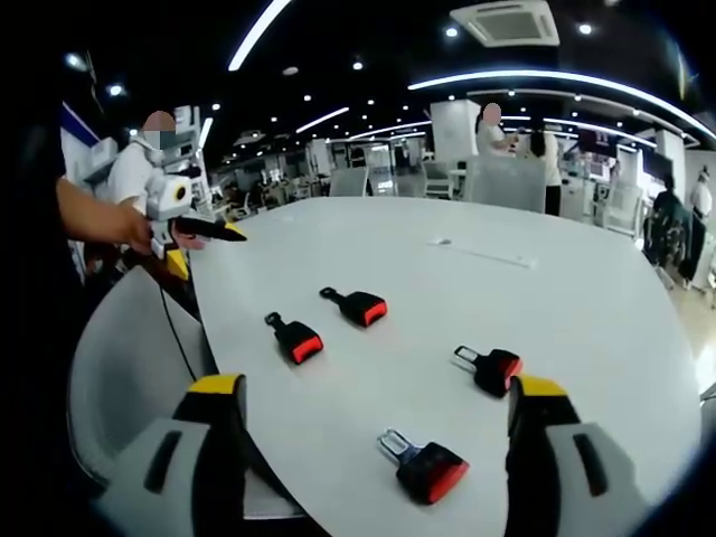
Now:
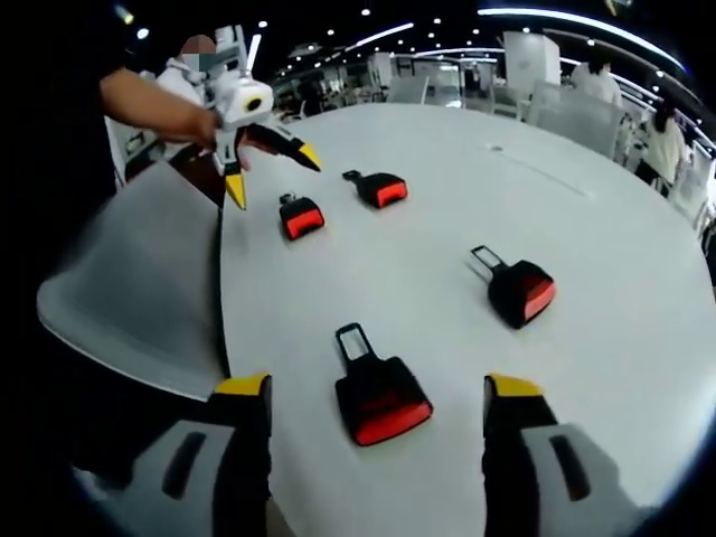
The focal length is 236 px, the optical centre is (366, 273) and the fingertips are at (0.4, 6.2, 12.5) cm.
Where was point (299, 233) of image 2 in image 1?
[303, 358]
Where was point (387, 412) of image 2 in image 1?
[441, 476]
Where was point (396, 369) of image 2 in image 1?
[435, 450]
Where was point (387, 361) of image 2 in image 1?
[426, 447]
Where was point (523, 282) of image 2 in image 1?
[499, 365]
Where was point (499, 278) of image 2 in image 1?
[480, 367]
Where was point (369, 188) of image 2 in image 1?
[354, 309]
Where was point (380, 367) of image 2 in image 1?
[423, 452]
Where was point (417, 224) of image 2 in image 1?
[402, 336]
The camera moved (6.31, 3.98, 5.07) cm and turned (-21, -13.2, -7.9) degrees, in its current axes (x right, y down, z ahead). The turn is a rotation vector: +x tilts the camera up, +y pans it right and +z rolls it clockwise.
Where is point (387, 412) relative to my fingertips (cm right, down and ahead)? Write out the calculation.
In image 1: (441, 476)
Lens distortion: too large to triangulate
Depth by eye ≈ 11.3 cm
Right of the camera ≈ 1.1 cm
Down from the camera ≈ 7.6 cm
Offset = (right, down, depth) − fingertips = (1.1, 7.6, 11.3) − (0.4, 6.2, 12.5) = (0.7, 1.4, -1.2) cm
Would closing now pinch that exact spot? maybe
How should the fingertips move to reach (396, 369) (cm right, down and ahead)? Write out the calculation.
In image 1: (435, 450)
Lens distortion: too large to triangulate
Depth by eye ≈ 13.3 cm
Right of the camera ≈ 1.8 cm
Down from the camera ≈ 5.8 cm
Offset = (right, down, depth) − fingertips = (1.8, 5.8, 13.3) − (0.4, 6.2, 12.5) = (1.4, -0.4, 0.8) cm
Would closing now pinch that exact spot? maybe
